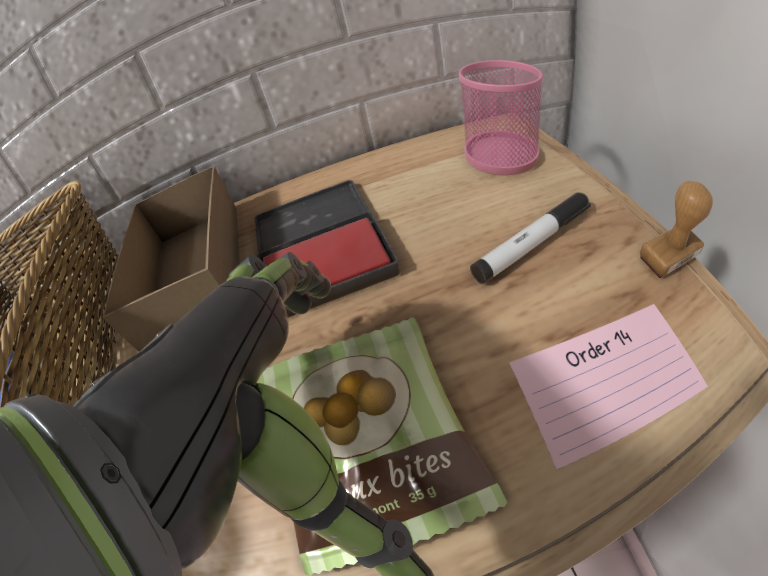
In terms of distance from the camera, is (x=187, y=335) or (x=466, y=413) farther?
(x=466, y=413)

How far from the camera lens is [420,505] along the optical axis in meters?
0.165

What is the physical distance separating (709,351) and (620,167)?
335 millimetres

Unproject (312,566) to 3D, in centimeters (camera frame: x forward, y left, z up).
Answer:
(15.9, 3.8, -14.6)

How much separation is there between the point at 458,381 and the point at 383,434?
6.9cm

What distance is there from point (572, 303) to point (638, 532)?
818 mm

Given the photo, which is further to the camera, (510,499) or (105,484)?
(510,499)

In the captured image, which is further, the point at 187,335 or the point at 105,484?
the point at 187,335

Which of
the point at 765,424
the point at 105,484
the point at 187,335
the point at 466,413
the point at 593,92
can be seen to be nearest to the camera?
the point at 105,484

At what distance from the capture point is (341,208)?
0.362 m

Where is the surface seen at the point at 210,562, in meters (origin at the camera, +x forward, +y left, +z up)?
(0.174, 0.108, -0.170)

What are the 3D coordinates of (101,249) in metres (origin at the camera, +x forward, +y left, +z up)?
(0.314, 0.292, 0.040)

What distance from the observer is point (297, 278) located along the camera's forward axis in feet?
0.576

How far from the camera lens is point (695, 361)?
0.198 metres

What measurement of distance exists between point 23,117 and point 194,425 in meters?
0.440

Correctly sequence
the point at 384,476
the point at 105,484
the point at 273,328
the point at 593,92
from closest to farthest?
1. the point at 105,484
2. the point at 273,328
3. the point at 384,476
4. the point at 593,92

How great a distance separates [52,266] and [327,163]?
1.050ft

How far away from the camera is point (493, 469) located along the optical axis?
19.1 cm

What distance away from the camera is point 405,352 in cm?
22.4

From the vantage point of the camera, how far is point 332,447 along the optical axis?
7.28 inches

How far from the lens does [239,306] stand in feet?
0.366

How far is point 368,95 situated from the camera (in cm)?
38.9

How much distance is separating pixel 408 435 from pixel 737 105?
42.0 centimetres
